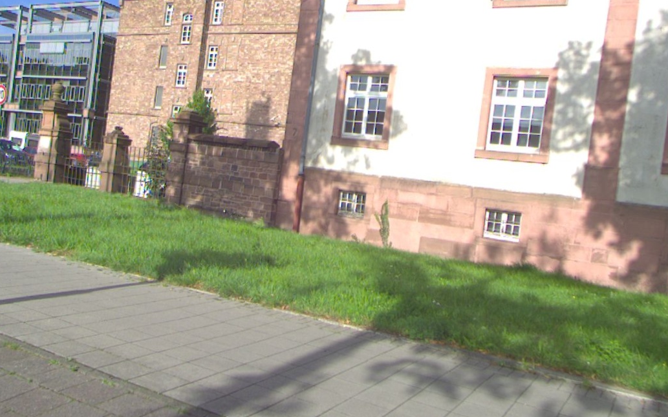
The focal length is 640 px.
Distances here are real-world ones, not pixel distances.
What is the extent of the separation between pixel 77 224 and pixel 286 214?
24.0 ft

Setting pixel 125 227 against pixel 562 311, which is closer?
pixel 562 311

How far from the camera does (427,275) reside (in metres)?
9.61

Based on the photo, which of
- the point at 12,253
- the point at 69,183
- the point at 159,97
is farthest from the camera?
the point at 159,97

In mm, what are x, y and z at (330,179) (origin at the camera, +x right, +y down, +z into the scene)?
(-103, -722, 16390)

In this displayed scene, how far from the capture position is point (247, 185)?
1728cm

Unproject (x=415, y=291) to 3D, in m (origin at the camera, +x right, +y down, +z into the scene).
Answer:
(0.98, 0.97, 7.85)

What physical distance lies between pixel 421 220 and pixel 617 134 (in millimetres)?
4521

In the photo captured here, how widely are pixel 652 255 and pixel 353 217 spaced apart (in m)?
6.68

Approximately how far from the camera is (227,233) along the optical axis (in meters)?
11.5

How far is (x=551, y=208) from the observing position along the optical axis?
1396 centimetres

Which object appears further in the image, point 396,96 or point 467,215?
point 396,96

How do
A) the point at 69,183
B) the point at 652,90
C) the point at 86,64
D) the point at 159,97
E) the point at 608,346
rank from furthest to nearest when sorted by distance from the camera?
the point at 86,64 → the point at 159,97 → the point at 69,183 → the point at 652,90 → the point at 608,346

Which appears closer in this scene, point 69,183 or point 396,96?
point 396,96

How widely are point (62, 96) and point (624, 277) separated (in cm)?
1829

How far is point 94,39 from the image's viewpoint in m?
65.3

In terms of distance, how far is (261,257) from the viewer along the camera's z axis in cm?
932

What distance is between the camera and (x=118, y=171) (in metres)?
19.9

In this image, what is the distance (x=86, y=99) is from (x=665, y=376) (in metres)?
67.7

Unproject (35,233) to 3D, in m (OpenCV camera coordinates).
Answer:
(-4.37, 0.35, 9.10)

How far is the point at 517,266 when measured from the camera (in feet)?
41.6

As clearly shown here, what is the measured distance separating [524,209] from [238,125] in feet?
144

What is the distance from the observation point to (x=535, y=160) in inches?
556
